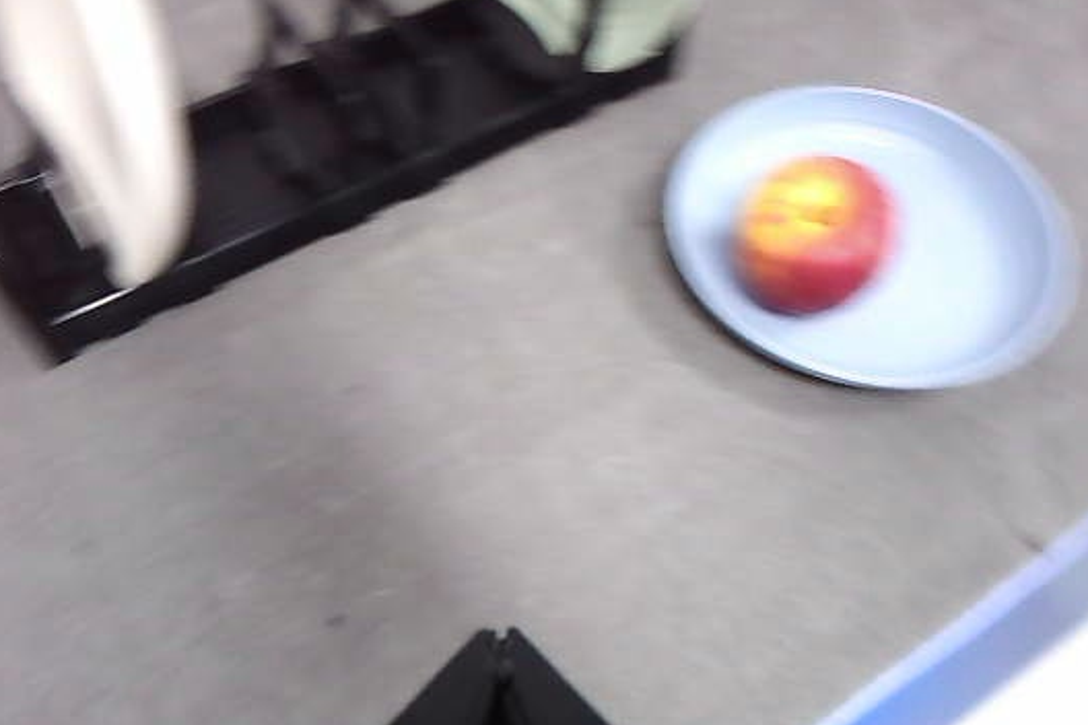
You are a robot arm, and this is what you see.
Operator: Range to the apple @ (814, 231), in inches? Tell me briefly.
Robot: In camera coordinates, the apple @ (814, 231) has a depth of 17.5 inches.
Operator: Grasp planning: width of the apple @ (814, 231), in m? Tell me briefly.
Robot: The apple @ (814, 231) has a width of 0.075 metres.
